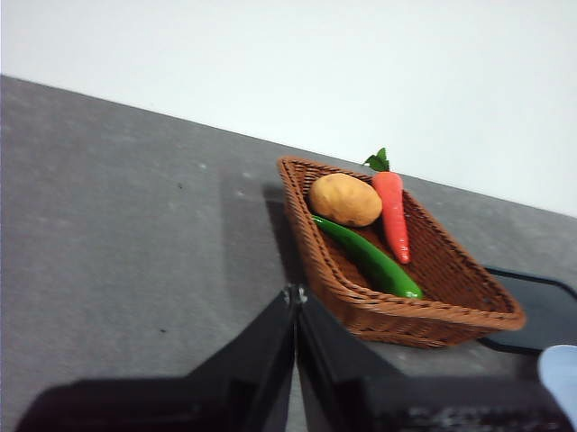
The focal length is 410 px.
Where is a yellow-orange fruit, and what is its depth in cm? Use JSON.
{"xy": [344, 199], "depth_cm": 49.0}
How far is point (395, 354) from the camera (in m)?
0.35
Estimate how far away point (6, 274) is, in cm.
28.6
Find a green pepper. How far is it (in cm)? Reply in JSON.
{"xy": [368, 257], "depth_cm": 41.4}
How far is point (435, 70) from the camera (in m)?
0.78
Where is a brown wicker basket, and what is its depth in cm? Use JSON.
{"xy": [469, 311], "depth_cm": 32.9}
